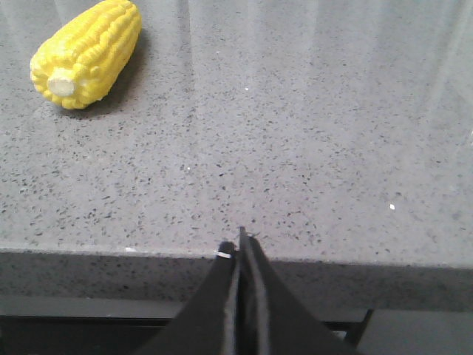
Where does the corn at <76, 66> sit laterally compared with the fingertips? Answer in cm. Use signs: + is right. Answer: -10.3
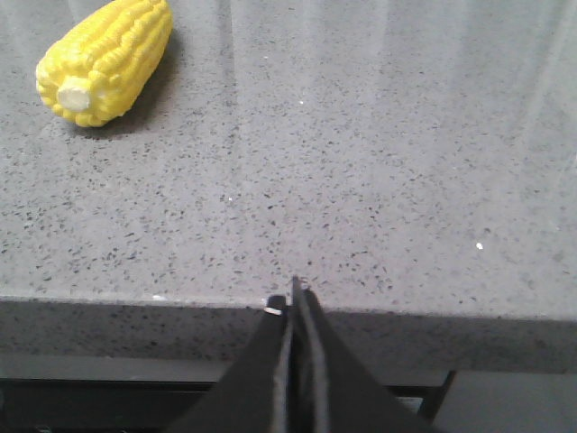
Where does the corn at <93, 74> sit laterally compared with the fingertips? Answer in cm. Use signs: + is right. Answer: -10.2
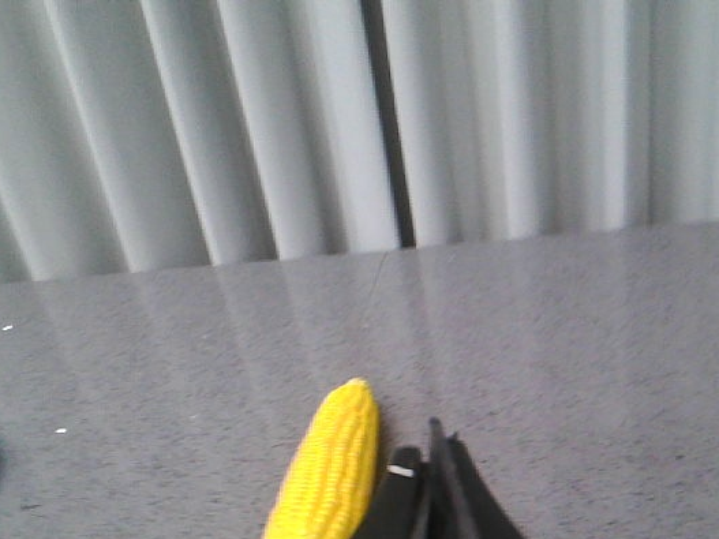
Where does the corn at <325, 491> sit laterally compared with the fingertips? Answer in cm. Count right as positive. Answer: -5.4
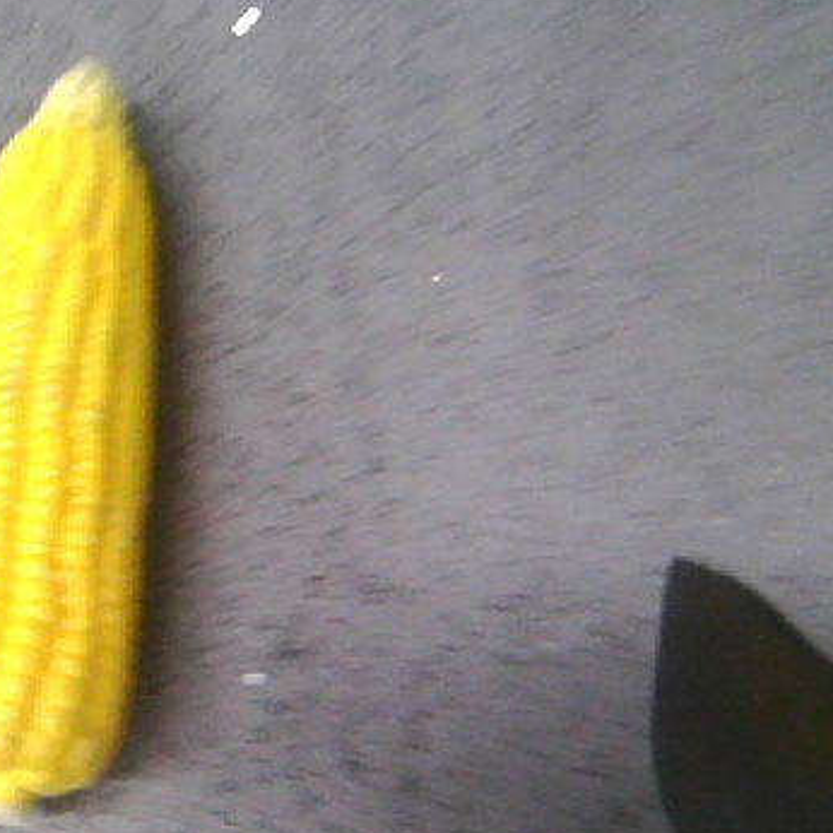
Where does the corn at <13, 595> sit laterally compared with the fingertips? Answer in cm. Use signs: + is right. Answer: -5.3
